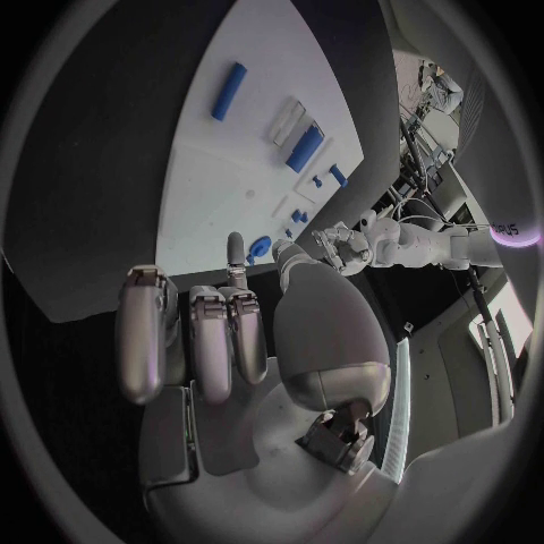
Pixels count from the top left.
Query: Is the camera more than 1000 millimeters away from pixel column 308, row 243?
Result: No
Query: Let me know whether pixel column 331, row 155 is farther from the camera than 100 millimeters.
Result: Yes
Query: Tell me the distance from the viewpoint to pixel column 252, row 270. Report lengths in mm.
Result: 471 millimeters
Query: If you measured straight from pixel column 359, row 138 to pixel column 277, row 178 with a ruler, what would you get? Report lengths in mm.
Result: 212 millimeters
Query: Is pixel column 374, row 145 nearer to the camera than pixel column 277, row 178, or the other way round?
Result: Pixel column 277, row 178
